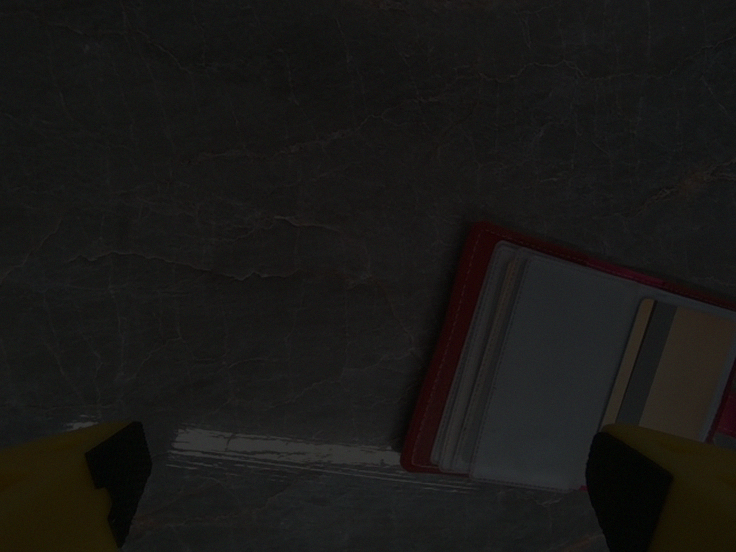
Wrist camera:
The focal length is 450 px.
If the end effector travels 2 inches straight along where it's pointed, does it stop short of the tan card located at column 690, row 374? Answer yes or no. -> Yes.
